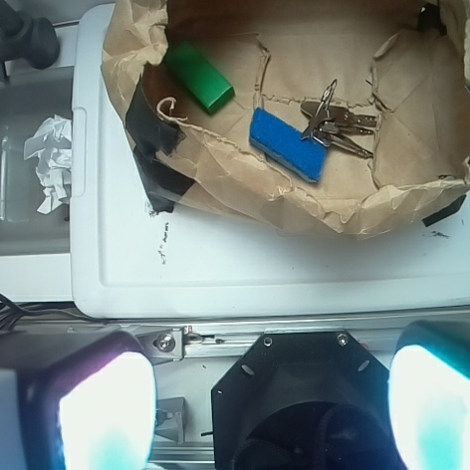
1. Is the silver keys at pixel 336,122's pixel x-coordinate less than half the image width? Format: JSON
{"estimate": "no"}
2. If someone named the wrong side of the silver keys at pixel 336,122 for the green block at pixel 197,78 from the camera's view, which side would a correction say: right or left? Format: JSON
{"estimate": "left"}
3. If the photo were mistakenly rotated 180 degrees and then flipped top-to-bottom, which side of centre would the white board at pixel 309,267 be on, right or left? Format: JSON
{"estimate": "left"}
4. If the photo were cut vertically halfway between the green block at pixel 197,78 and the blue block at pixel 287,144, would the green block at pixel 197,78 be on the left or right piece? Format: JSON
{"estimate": "left"}
